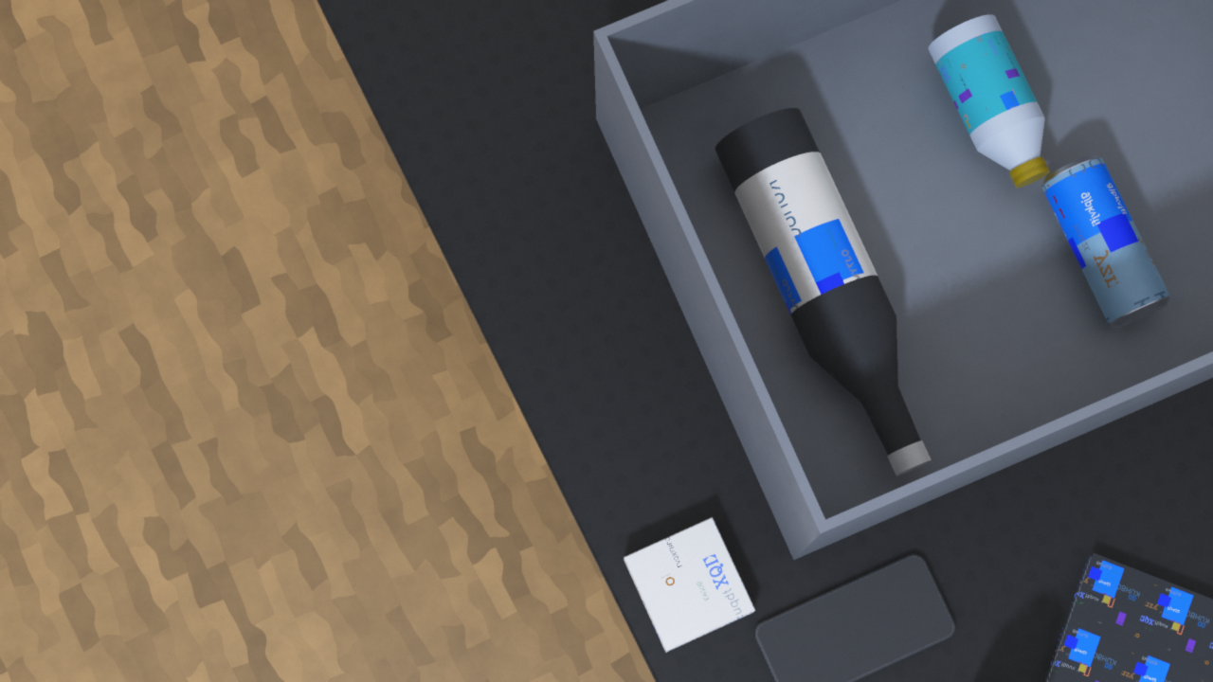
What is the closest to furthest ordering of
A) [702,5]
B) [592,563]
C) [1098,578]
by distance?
[702,5], [1098,578], [592,563]

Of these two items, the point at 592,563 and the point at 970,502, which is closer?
the point at 970,502

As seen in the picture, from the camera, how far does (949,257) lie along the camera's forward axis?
1.71 meters

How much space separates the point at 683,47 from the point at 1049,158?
1.090ft

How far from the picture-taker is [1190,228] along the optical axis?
1710 mm

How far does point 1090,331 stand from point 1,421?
51.68 inches

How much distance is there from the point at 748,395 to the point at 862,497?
0.20 metres

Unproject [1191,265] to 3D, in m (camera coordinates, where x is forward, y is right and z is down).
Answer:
(1.704, 0.480, -0.062)

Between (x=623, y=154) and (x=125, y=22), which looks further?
(x=125, y=22)

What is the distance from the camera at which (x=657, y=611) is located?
5.336 ft

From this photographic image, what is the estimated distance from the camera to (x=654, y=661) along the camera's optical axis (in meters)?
1.65

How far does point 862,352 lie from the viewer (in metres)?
1.62

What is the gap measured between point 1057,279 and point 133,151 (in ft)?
4.00

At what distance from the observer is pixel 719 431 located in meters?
1.68

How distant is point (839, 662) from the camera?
164.0 centimetres

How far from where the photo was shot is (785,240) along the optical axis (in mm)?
1639

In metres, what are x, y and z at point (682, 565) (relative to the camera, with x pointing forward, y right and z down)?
(1.633, 0.060, 0.177)
